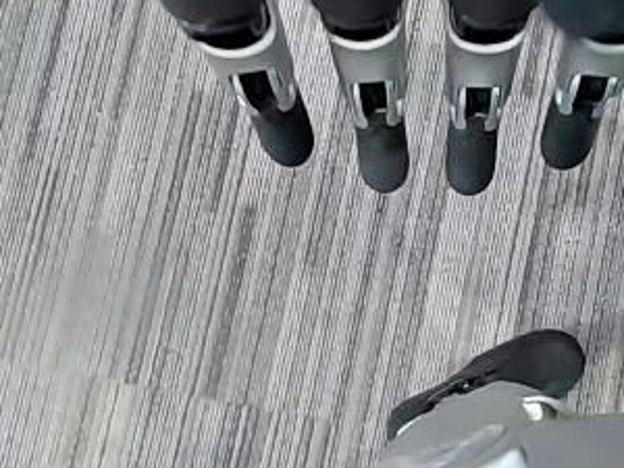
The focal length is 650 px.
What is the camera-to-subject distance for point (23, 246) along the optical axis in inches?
23.50

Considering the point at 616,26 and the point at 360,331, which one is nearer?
the point at 616,26

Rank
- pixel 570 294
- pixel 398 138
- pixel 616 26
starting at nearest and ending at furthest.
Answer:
pixel 616 26, pixel 398 138, pixel 570 294

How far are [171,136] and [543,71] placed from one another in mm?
324

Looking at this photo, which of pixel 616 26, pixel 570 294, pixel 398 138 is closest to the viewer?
pixel 616 26

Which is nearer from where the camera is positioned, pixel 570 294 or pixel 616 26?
pixel 616 26

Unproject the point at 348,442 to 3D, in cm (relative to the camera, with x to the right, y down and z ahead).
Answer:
(3.0, 17.4, 53.5)

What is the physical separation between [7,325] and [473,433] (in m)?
0.453

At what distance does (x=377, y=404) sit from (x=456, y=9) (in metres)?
0.458

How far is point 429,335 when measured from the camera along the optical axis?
21.14 inches

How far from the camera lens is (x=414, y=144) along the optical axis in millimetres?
561

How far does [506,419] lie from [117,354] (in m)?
0.394

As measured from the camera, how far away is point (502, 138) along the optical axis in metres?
0.548

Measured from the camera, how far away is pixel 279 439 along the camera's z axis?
1.785 ft

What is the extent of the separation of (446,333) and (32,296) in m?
0.342

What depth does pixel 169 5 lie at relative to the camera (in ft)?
0.361

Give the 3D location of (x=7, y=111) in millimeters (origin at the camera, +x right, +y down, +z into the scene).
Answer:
(-246, -100, 616)

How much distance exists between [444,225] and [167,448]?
294mm

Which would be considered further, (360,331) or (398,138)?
(360,331)

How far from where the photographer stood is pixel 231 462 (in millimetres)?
547

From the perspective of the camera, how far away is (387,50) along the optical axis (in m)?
0.142

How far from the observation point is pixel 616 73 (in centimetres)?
13.3

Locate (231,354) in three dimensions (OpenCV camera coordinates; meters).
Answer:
(-0.064, 0.102, 0.560)
